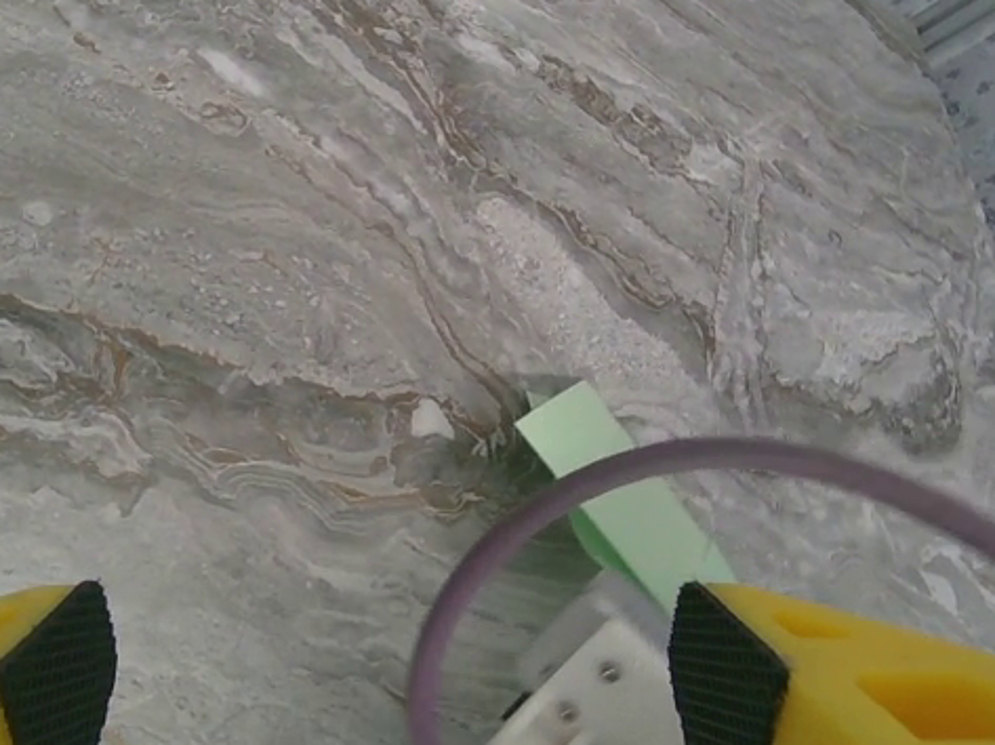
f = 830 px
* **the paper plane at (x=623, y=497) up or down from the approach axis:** down
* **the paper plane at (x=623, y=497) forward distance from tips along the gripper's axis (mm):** 201
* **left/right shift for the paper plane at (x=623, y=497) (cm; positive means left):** -9.4
